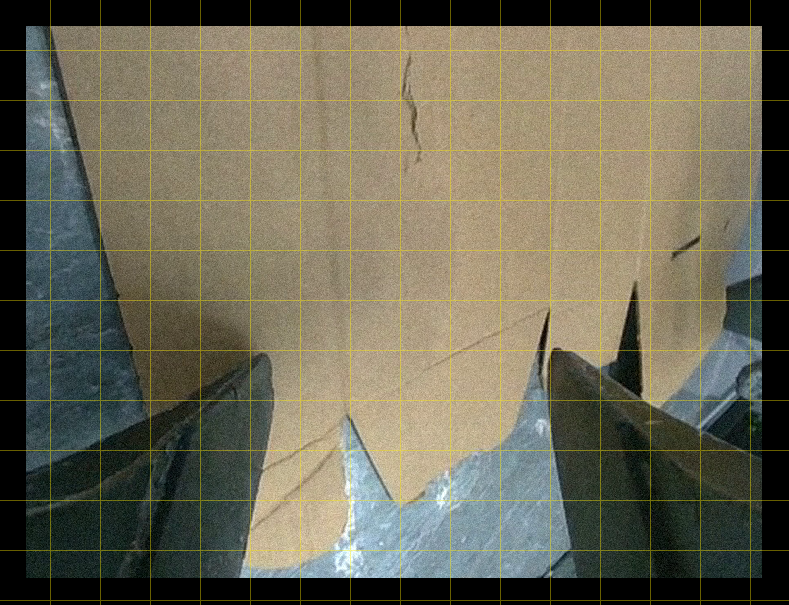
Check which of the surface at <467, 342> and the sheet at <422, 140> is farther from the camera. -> The surface at <467, 342>.
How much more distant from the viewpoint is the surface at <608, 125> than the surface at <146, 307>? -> About 0.094 m.
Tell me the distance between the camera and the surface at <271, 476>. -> About 0.168 m.
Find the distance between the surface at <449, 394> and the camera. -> About 0.210 m.
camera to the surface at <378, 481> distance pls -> About 0.200 m.
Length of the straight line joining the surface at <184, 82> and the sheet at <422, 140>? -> About 0.065 m.
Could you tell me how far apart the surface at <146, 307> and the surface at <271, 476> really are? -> About 0.060 m.
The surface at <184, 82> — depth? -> About 0.123 m.
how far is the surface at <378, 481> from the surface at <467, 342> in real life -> About 0.051 m.
